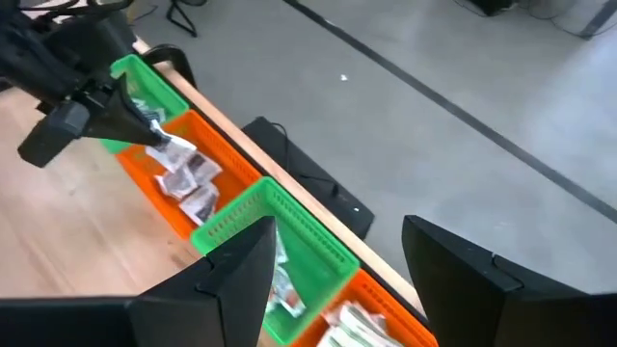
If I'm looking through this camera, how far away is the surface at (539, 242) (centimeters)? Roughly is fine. ~134 cm
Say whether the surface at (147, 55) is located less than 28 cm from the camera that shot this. no
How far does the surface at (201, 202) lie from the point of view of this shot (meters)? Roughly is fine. ~0.40 m
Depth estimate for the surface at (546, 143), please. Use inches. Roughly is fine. ~64 in
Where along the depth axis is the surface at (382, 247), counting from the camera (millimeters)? ~1276 mm
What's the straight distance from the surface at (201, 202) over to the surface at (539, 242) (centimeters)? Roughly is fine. ~148 cm
